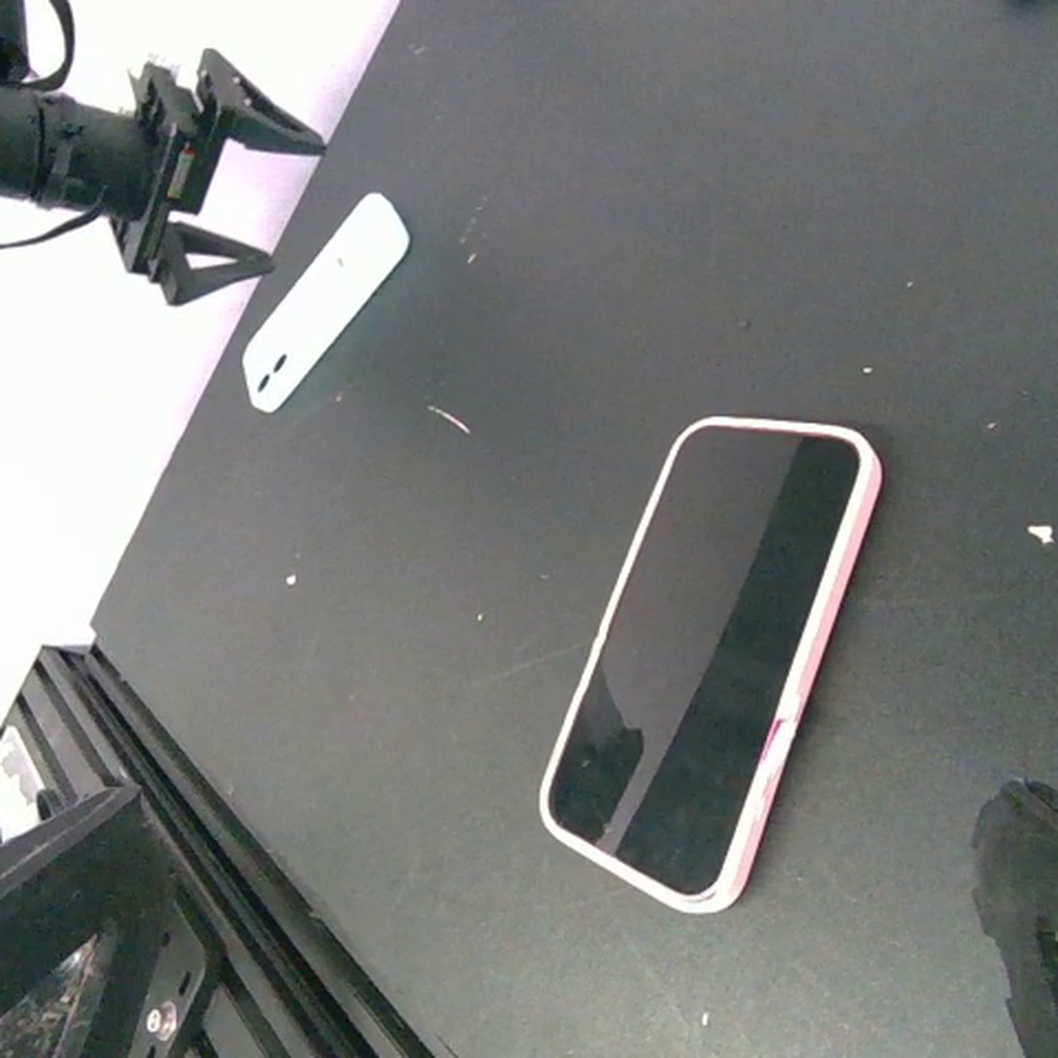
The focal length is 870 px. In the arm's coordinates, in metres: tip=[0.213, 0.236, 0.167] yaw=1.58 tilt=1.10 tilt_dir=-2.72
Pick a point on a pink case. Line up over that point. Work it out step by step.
Pink case: pixel (719, 898)
Going straight down, the gripper lands at: (988, 924)
Offset right in the image ~ -0.067 m
Offset up in the image ~ 0.010 m
Image right, in the arm's axes = (cos(yaw), sin(yaw)) = (cos(1.58), sin(1.58)) = (-0.009, 1.000)
Image up, in the arm's axes = (-sin(yaw), cos(yaw)) = (-1.000, -0.009)
Move = offset right * image right + offset up * image up = -0.067 * (-0.009, 1.000) + 0.010 * (-1.000, -0.009) = (-0.009, -0.067) m
Target = tip + move = (0.213, 0.236) + (-0.009, -0.067) = (0.204, 0.169) m
Distance to move = sqrt((-0.009)**2 + (-0.067)**2) = 0.068 m
Lined up before the move (within 0.02 m)? 0.068 >= 0.02, so no
